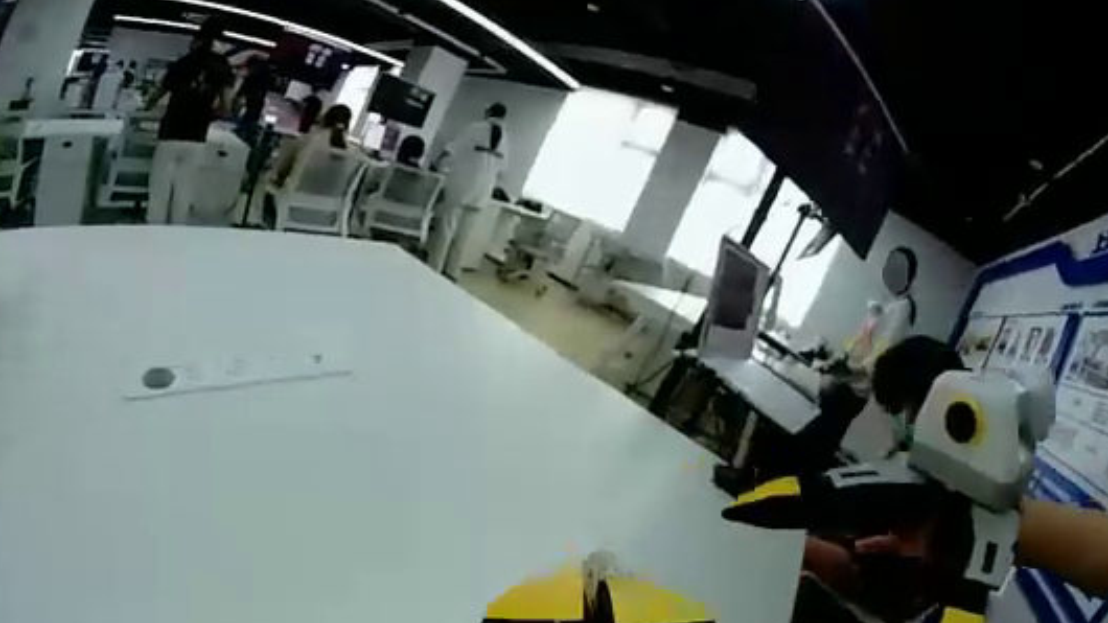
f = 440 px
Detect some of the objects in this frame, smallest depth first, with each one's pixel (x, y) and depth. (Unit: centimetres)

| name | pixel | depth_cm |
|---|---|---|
| computer monitor | [741, 281] | 92.6 |
| black wall-mounted television | [295, 57] | 197.1 |
| white office chair | [316, 197] | 207.5 |
| white office chair | [404, 203] | 284.6 |
| black wall-mounted television | [406, 103] | 292.0 |
| white office chair | [534, 247] | 469.4 |

